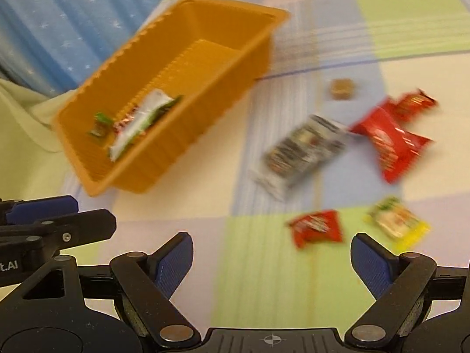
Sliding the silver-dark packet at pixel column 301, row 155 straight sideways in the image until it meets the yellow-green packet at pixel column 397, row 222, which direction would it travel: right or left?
Right
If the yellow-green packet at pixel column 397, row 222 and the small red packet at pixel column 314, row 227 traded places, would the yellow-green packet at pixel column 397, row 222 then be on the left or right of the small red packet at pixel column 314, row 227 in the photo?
Left
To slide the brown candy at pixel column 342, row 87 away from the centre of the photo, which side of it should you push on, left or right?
Left
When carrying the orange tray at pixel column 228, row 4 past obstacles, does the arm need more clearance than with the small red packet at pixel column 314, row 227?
Yes
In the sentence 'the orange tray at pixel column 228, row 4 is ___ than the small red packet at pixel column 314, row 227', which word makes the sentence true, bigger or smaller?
Bigger
